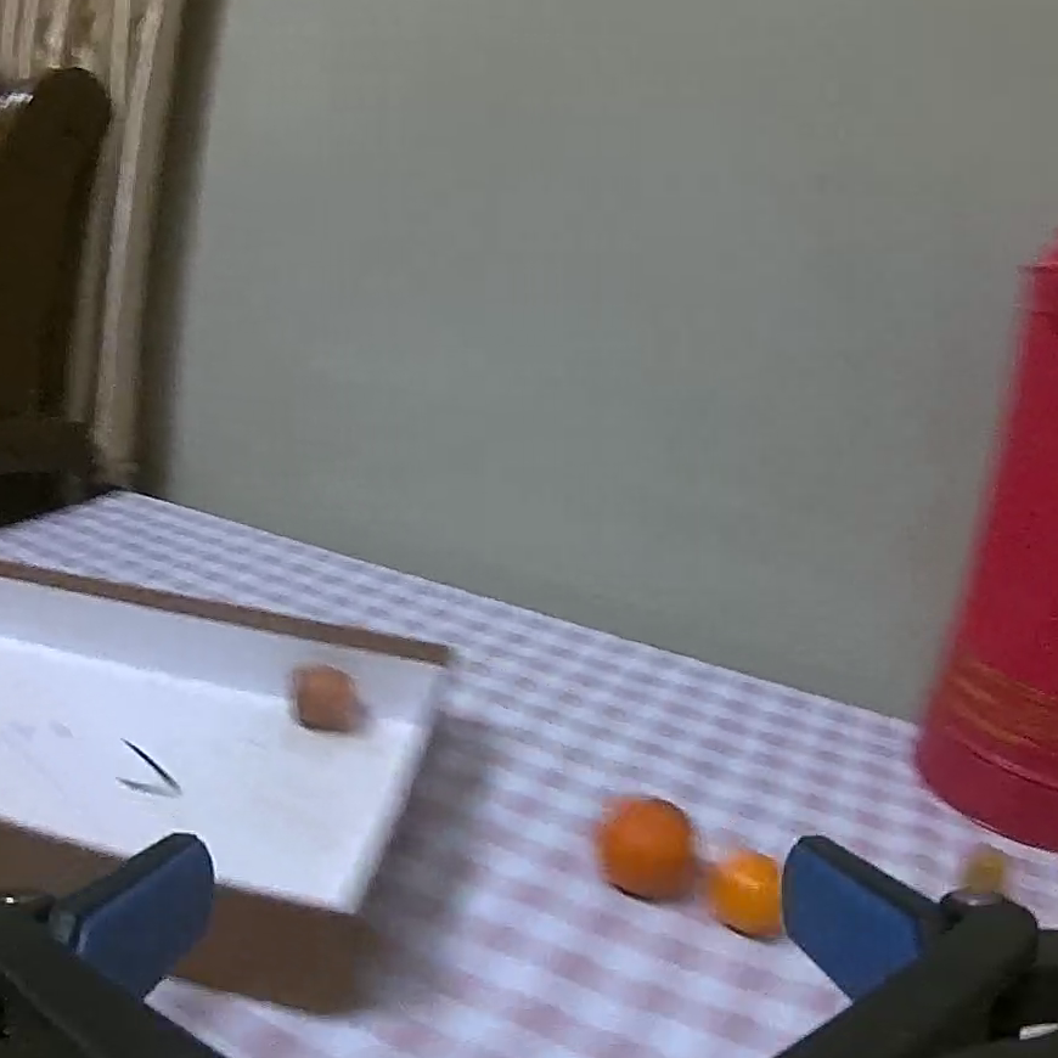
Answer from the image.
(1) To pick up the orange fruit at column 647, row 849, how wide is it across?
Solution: 0.038 metres
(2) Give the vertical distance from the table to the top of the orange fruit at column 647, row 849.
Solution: 0.033 metres
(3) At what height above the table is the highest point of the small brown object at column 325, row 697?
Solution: 0.029 metres
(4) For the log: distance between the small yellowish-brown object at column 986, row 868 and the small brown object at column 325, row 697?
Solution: 0.312 metres
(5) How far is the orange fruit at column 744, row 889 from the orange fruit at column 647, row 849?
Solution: 0.040 metres
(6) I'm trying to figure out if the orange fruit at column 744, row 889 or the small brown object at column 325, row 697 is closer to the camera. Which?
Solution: the orange fruit
